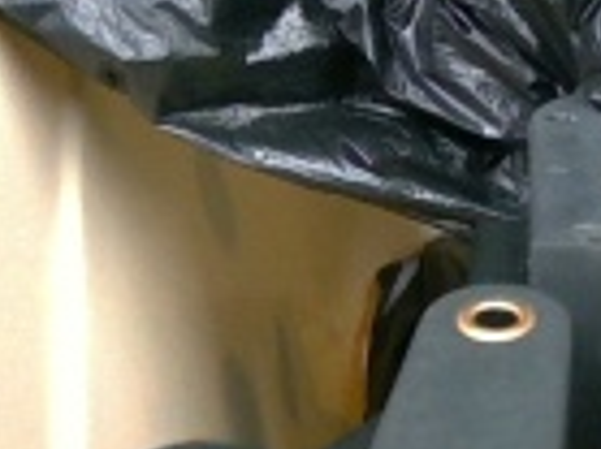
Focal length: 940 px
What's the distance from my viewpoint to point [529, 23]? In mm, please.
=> 126
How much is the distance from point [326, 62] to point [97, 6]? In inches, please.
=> 1.2
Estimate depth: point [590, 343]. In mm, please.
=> 78
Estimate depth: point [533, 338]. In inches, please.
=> 2.7
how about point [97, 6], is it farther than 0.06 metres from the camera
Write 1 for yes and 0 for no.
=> 1
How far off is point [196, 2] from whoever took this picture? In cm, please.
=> 12.4
